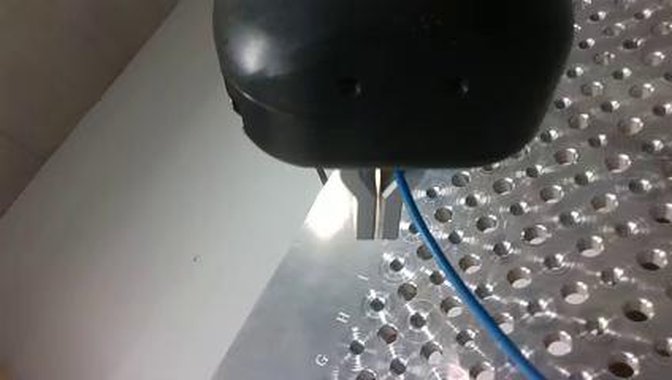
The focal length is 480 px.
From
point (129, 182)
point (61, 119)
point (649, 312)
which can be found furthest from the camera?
point (61, 119)

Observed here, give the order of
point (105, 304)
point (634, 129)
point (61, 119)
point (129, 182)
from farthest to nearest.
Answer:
point (61, 119) > point (129, 182) > point (105, 304) > point (634, 129)

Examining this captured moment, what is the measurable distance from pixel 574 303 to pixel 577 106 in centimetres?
9.5

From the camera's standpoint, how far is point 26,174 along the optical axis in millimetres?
2083

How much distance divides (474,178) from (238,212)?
1.19 m

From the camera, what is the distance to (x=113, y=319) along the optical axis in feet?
4.40

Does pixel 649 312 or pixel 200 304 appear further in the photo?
pixel 200 304

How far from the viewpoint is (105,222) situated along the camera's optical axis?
1.63m

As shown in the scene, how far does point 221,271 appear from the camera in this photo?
125.8 centimetres

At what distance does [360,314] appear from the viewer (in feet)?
0.68

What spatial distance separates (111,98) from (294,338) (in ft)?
7.49

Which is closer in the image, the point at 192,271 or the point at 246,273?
the point at 246,273

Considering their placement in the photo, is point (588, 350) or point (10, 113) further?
point (10, 113)

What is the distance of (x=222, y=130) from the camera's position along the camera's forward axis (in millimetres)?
1625

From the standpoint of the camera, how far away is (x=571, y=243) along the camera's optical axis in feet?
0.61

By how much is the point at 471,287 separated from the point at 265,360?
9.6 cm

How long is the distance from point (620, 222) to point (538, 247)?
1.20 inches

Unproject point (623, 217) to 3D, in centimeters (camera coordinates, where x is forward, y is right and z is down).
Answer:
(18.2, 10.6, 0.5)

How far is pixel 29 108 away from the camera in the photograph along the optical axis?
2029 millimetres

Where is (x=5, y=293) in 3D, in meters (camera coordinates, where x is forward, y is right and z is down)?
(1.663, -1.160, 0.307)

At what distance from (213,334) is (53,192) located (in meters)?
1.20

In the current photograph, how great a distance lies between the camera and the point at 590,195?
0.635 feet

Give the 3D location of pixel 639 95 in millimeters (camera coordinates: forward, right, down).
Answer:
(209, 129, -47)
